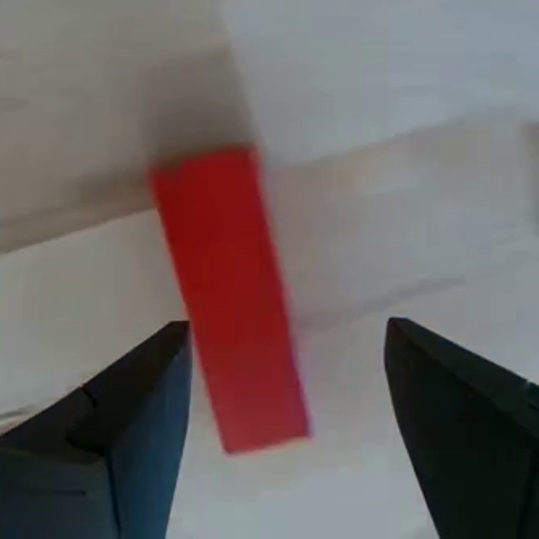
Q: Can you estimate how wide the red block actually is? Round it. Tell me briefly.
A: The red block is roughly 2 centimeters across.
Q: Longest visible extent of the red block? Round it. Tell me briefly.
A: The estimated length of the red block is 8 centimeters.
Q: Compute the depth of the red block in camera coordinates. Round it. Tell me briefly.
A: The distance between the lens and the red block is 12 centimeters.
